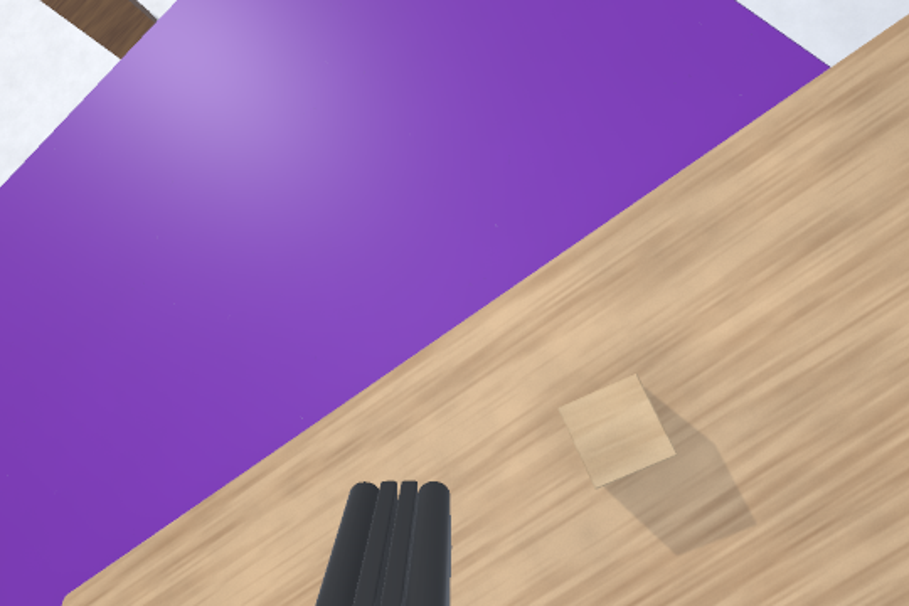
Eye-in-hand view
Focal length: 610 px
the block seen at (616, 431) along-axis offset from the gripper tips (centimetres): 18.5
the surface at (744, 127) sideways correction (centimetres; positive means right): 16.4
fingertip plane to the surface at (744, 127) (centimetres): 28.1
